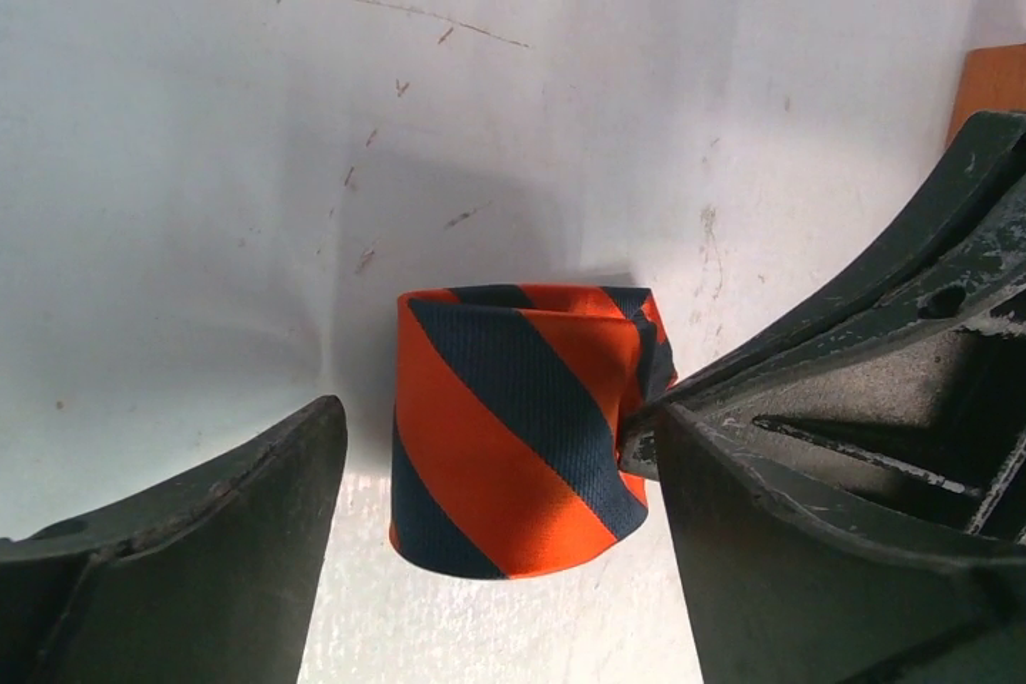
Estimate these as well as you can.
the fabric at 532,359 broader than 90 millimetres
no

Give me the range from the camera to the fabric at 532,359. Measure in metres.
0.141

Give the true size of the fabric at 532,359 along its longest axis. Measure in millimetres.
77

